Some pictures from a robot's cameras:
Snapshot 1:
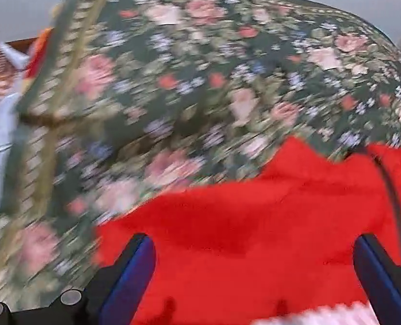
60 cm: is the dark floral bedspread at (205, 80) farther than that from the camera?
No
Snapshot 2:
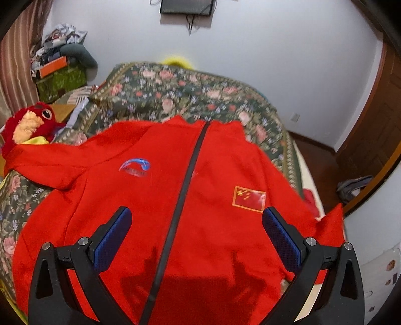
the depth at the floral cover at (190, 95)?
50.7 cm
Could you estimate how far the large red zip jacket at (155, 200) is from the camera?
23.4 cm
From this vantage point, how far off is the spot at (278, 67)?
101.2 cm
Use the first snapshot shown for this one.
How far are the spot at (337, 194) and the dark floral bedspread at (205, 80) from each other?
20.9 cm
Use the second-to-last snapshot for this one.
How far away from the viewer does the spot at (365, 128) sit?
34.6 cm
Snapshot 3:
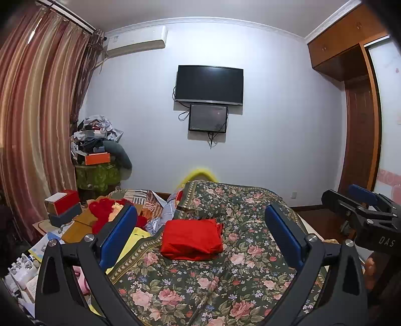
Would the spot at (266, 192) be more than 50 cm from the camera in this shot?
Yes
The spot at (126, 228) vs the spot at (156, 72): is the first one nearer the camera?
Yes
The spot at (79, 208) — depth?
85.1 cm
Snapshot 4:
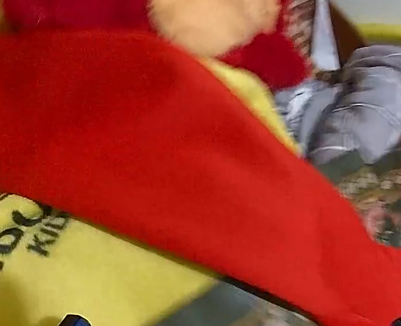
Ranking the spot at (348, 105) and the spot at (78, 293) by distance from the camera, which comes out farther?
The spot at (348, 105)
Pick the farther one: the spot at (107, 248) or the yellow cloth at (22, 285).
The spot at (107, 248)
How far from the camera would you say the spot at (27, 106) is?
18.1 cm
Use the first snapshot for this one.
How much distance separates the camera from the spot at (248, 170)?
35.6 cm
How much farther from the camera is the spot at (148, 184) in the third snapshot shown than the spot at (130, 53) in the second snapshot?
75.7 cm
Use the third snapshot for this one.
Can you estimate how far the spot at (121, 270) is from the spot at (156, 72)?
185.2 cm
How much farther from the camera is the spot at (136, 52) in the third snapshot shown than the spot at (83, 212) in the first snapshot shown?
114.5 cm
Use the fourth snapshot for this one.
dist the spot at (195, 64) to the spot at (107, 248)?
11.7 cm
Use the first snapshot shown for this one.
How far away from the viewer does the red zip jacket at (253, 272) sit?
24.5 cm
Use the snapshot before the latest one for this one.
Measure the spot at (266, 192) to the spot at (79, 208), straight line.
139.7 cm
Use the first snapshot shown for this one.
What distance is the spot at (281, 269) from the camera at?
24.0 cm
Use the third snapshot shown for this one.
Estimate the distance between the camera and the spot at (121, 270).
33.5 cm
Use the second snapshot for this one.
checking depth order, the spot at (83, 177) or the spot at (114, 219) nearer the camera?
The spot at (114, 219)
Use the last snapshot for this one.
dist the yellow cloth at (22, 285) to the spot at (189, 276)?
7.1 cm
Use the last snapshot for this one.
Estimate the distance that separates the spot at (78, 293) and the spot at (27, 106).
11.2 cm
